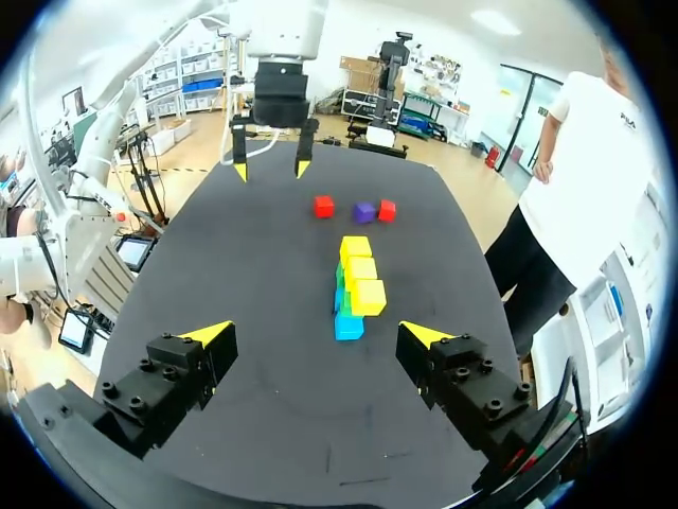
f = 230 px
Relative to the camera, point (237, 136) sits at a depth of 286 millimetres.
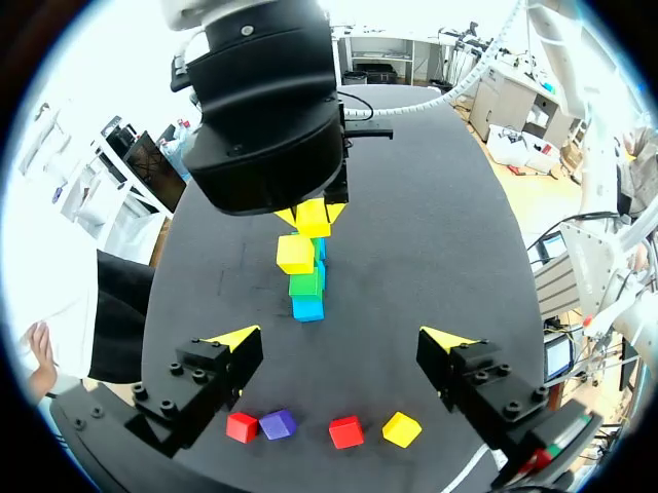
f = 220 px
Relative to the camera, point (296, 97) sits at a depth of 74 millimetres.
